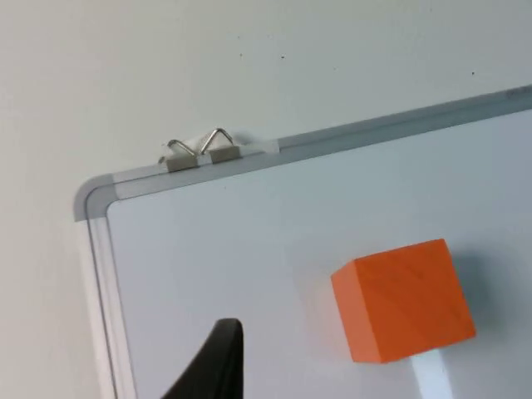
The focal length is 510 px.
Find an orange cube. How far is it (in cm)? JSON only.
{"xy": [404, 302], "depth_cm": 25.2}
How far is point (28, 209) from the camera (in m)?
0.31
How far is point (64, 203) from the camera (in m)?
0.31
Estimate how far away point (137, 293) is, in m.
0.29
